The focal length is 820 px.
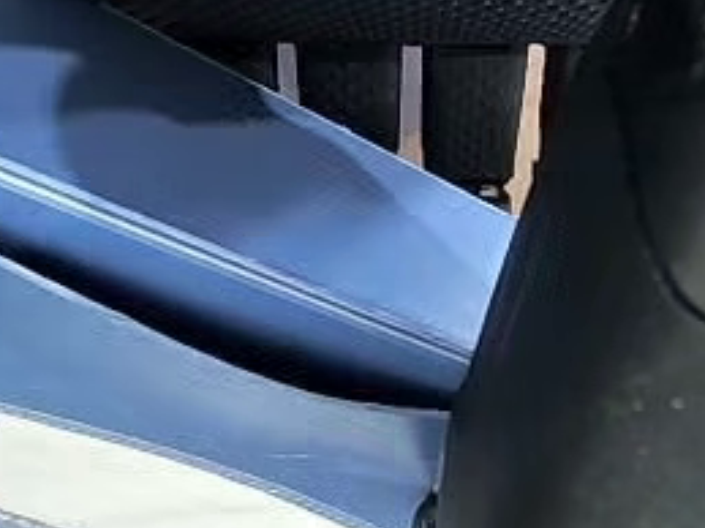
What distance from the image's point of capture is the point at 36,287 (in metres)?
0.104

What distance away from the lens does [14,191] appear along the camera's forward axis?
0.313 feet

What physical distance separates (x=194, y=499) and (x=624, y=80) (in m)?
0.095

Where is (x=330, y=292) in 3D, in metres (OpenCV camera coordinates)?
(-0.002, 0.003, 0.094)

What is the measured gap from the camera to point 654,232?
0.200 ft

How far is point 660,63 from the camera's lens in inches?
2.32

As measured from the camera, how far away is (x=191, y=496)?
0.130 metres

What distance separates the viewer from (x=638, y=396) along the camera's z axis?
67mm

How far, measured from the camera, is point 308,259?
0.096m

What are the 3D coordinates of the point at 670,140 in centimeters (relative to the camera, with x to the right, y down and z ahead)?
(2.4, -0.9, 5.8)

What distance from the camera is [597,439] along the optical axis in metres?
0.072

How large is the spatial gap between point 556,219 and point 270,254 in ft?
0.120

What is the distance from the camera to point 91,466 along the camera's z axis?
132 millimetres

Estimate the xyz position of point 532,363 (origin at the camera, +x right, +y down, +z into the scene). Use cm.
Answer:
(1.7, 0.9, 7.6)
